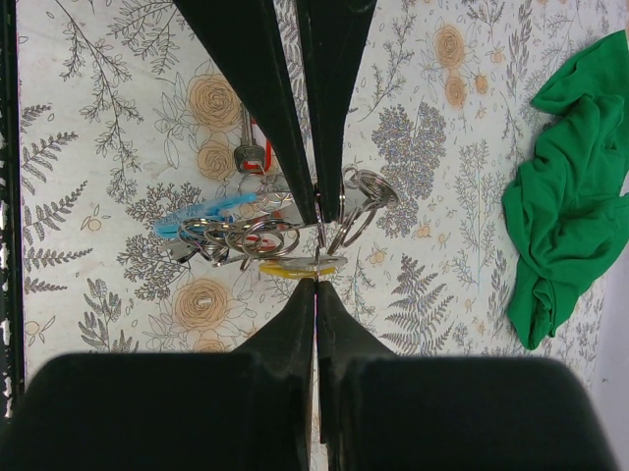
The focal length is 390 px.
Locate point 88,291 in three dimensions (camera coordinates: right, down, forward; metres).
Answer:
(-0.148, 0.034, 0.246)

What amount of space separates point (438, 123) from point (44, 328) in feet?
1.17

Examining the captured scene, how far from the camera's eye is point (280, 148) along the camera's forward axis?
0.11m

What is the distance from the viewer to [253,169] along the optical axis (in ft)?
0.94

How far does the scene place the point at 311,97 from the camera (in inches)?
3.89

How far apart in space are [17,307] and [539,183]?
18.20 inches

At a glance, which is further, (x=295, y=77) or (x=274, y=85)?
(x=295, y=77)

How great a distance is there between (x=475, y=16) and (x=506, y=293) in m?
0.30

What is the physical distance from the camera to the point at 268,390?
0.04 m

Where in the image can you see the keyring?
[246,235]

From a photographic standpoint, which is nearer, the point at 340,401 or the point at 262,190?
the point at 340,401

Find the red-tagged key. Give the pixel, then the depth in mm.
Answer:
[252,147], 281 mm

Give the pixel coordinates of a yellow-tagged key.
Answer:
[290,266]

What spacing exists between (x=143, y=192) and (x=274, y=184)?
0.09m

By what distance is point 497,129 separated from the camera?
1.344 ft

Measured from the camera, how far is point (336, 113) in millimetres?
103

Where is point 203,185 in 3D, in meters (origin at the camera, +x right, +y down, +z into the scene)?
(-0.081, -0.038, 0.272)

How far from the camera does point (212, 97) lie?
0.875ft

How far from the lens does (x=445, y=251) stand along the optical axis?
39.5cm
